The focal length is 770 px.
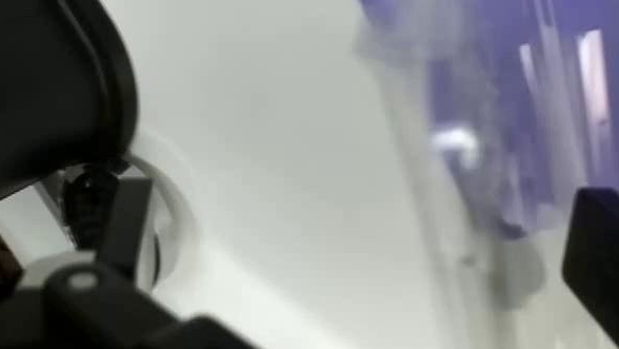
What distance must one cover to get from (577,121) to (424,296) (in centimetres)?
12.8

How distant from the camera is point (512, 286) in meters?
0.372

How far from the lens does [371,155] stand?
0.382m

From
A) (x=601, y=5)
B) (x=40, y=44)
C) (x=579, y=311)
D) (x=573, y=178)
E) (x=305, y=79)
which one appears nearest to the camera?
(x=601, y=5)

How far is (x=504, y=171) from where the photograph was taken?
0.347 meters

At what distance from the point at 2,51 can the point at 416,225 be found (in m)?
0.244

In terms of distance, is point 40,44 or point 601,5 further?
point 40,44

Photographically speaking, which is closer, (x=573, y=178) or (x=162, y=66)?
(x=573, y=178)

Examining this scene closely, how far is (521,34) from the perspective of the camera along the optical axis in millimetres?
315

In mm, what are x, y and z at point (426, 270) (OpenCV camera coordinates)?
(57, 47, 395)

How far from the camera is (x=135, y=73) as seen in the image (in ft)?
1.482

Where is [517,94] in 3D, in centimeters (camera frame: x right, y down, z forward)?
(8.4, -3.3, 32.8)

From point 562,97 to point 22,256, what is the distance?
467 mm

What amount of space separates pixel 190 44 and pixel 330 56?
90 mm

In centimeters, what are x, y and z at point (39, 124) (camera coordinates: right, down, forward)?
(-15.4, -2.8, 42.6)

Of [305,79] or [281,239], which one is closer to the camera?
[305,79]

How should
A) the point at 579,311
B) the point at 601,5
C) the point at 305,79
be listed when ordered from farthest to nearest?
the point at 305,79 → the point at 579,311 → the point at 601,5

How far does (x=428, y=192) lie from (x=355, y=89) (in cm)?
6.0

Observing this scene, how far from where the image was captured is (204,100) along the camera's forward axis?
429 mm

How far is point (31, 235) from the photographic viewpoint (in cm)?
60.3

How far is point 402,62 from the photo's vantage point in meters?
0.350

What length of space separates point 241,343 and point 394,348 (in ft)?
1.143

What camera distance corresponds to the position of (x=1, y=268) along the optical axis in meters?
0.656
